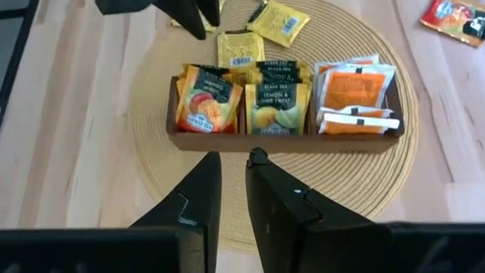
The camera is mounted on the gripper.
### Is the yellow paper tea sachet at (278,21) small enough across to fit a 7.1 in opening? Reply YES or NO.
YES

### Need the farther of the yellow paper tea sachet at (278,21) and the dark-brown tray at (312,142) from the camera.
the yellow paper tea sachet

